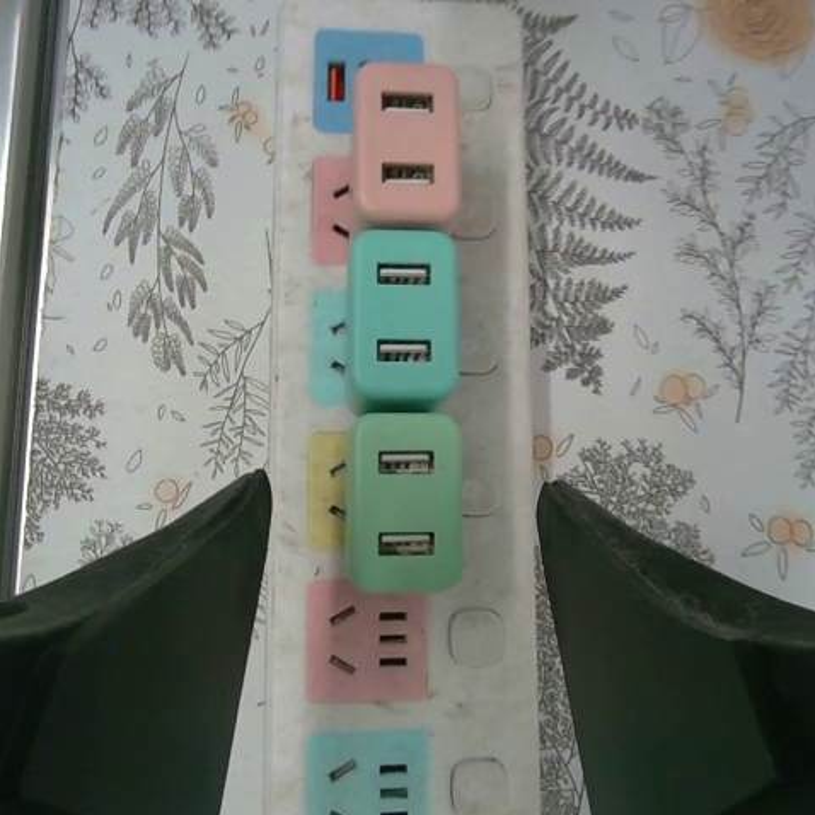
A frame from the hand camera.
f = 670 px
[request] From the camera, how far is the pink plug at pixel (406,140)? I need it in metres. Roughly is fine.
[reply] approximately 0.16 m
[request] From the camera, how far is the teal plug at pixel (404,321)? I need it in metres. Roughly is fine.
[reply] approximately 0.15 m
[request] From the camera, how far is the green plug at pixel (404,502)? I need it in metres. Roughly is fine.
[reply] approximately 0.15 m
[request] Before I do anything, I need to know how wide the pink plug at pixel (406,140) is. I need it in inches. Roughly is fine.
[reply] approximately 1 in
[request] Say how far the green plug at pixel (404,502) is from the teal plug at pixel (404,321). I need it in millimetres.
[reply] approximately 41 mm
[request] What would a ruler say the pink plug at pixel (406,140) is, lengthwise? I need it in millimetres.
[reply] approximately 40 mm
